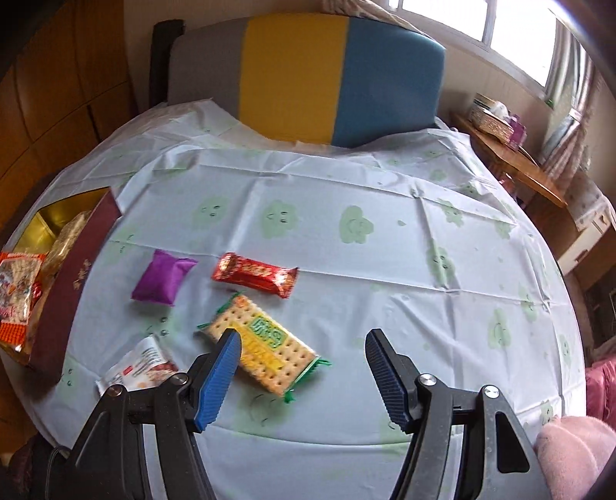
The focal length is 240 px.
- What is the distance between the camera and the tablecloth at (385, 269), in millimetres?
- About 257 mm
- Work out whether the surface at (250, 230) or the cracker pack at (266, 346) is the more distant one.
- The surface at (250, 230)
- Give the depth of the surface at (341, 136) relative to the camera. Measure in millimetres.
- About 778 mm
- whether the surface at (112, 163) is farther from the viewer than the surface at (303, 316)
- Yes
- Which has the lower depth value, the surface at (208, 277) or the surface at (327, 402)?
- The surface at (327, 402)
